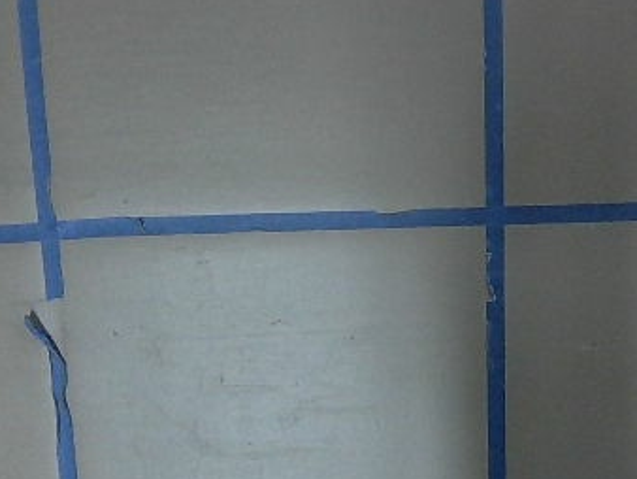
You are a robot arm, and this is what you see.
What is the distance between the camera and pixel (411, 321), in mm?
Somewhere near 475 millimetres.
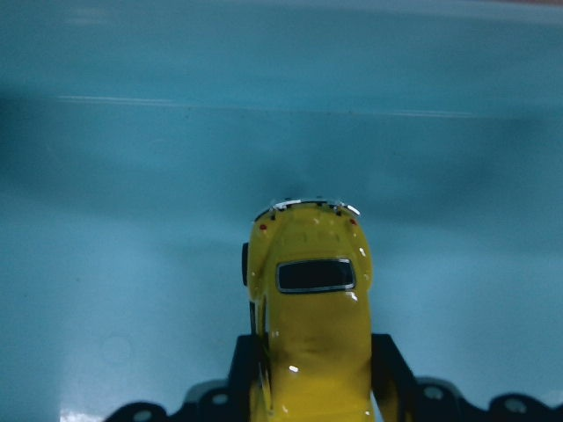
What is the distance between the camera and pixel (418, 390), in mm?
Somewhere near 112 millimetres.
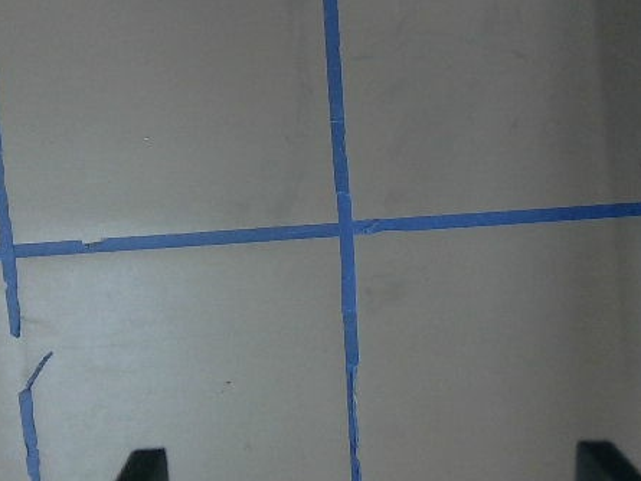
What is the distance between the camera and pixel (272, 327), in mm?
Somewhere near 497 millimetres.
